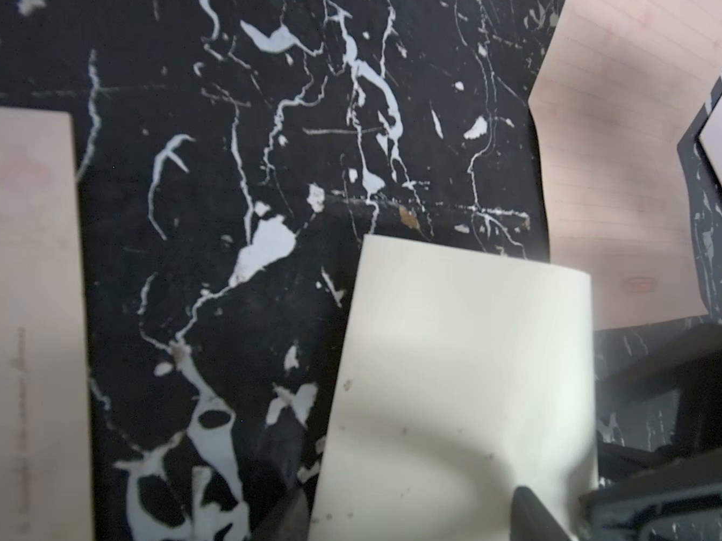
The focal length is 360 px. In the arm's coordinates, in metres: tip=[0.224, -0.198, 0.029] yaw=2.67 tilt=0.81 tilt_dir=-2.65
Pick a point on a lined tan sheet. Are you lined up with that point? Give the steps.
Lined tan sheet: at (642, 45)
Where the gripper would land, going straight down: (379, 486)
Gap right in the image ≈ 0.122 m
Gap up in the image ≈ 0.177 m
Image right, in the arm's axes = (cos(yaw), sin(yaw)) = (cos(2.67), sin(2.67)) = (-0.891, 0.454)
Image up, in the arm's axes = (-sin(yaw), cos(yaw)) = (-0.454, -0.891)
Move = gap right * image right + gap up * image up = 0.122 * (-0.891, 0.454) + 0.177 * (-0.454, -0.891) = (-0.189, -0.102) m
New position = tip + move = (0.224, -0.198) + (-0.189, -0.102) = (0.035, -0.300) m
Length of the move = sqrt((-0.189)^2 + (-0.102)^2) = 0.215 m
Lined up (within 0.02 m)? 0.215 >= 0.02, so no
